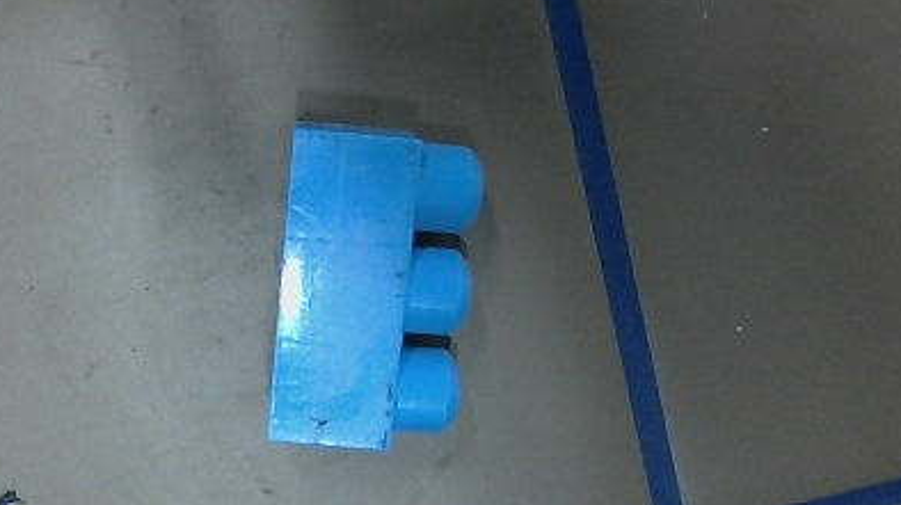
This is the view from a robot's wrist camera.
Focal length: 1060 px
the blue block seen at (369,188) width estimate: 5.6 cm
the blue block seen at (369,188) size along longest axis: 9.4 cm
